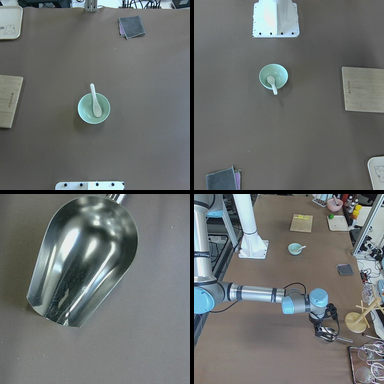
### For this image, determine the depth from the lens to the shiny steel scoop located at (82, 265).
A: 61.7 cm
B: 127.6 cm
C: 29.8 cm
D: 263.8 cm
C

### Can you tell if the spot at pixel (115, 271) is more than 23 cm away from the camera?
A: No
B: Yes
B

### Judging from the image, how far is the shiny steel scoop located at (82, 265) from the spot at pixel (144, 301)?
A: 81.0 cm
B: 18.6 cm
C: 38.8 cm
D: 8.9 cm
D

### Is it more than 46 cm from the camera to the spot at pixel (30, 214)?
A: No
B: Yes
A

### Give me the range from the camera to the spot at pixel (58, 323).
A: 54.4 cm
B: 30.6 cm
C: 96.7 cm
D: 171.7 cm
B

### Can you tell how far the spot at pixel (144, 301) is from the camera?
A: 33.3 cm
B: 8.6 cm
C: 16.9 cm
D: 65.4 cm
A

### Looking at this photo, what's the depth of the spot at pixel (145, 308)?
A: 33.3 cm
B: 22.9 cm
A

